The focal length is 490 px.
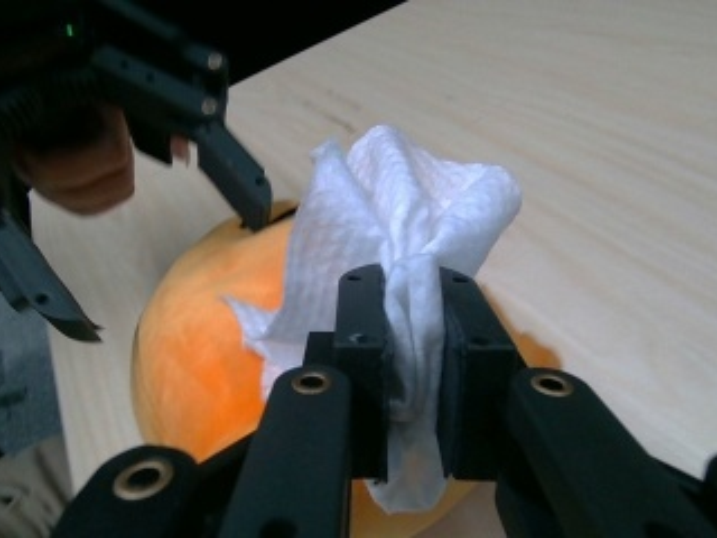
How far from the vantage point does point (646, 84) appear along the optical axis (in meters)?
0.352

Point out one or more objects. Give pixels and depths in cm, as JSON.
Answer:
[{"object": "limp white wipe", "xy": [395, 240], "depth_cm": 10.5}]

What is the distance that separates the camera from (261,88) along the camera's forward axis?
19.80 inches

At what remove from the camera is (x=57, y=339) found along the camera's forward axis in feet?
0.993

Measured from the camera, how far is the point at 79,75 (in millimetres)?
171

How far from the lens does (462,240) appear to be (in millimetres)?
106

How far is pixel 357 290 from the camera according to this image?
0.294ft

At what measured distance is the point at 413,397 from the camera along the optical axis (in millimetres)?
86

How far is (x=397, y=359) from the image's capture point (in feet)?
0.282

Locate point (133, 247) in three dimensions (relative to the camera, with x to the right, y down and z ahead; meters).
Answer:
(-0.164, -0.015, 0.352)

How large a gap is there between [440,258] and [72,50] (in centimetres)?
15.6

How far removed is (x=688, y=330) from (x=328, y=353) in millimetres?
198

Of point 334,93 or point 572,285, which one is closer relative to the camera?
point 572,285

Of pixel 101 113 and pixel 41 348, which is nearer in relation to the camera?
pixel 101 113

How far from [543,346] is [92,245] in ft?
1.064

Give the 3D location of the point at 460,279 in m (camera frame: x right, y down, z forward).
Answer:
(0.020, 0.002, 0.097)

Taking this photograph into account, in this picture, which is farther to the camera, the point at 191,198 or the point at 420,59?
the point at 420,59

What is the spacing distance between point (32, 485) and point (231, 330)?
31.6 cm
